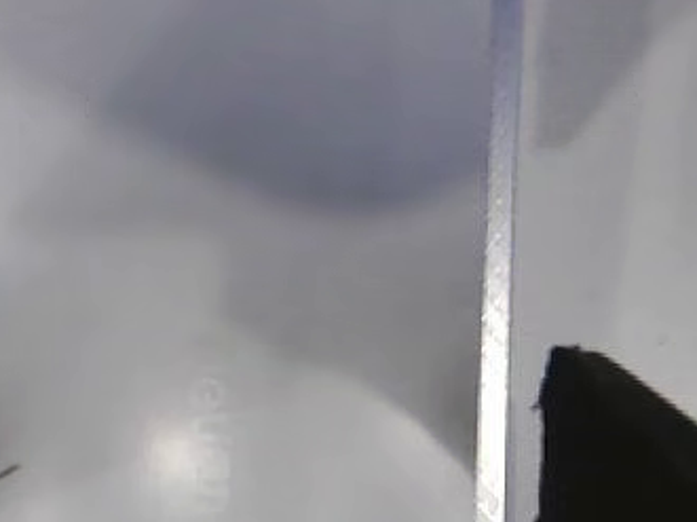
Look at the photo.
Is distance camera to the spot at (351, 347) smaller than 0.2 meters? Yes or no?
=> Yes.
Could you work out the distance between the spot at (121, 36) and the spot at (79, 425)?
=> roughly 4.6 centimeters
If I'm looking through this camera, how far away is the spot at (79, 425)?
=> Maybe 12.0 centimeters.
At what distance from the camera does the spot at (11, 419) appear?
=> It's 11.9 centimeters away.
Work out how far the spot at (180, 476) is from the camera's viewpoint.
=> Somewhere near 12.4 centimeters.
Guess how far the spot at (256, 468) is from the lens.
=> 12.4 centimeters.
